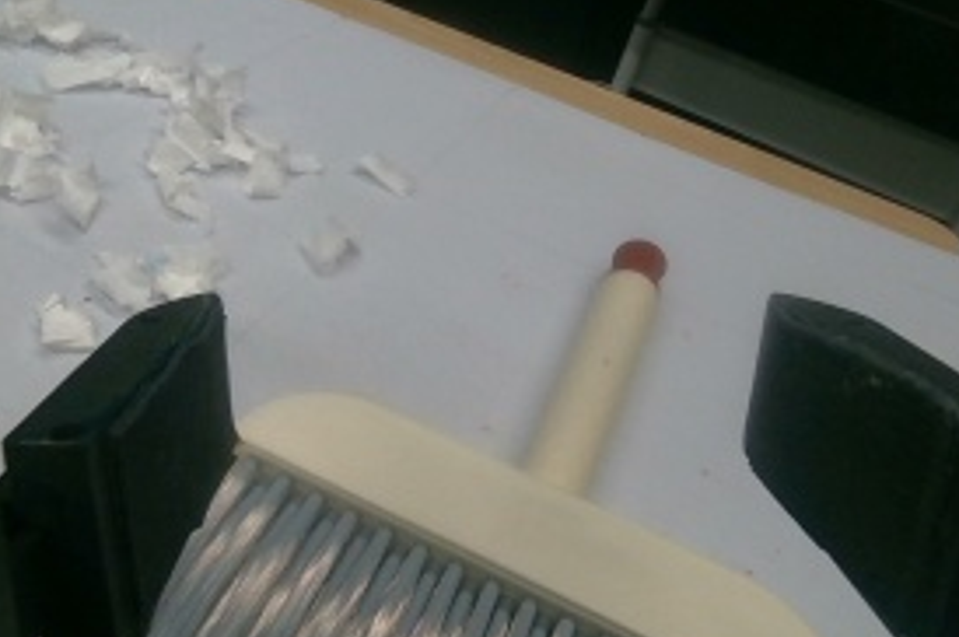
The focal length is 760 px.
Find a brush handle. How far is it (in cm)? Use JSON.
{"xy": [582, 411], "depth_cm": 24.7}
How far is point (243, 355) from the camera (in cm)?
24.4
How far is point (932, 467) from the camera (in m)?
0.07
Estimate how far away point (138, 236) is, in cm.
27.7
